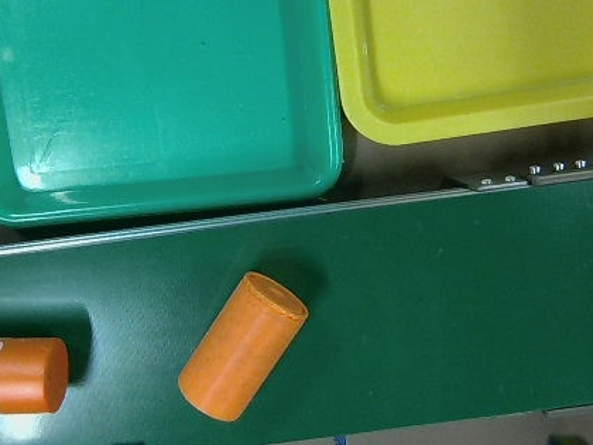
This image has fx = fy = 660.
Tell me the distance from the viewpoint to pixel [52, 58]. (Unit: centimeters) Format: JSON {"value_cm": 44.9}
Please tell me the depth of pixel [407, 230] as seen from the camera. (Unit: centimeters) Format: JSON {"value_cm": 40.9}
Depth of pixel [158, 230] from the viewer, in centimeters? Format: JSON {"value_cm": 40.6}
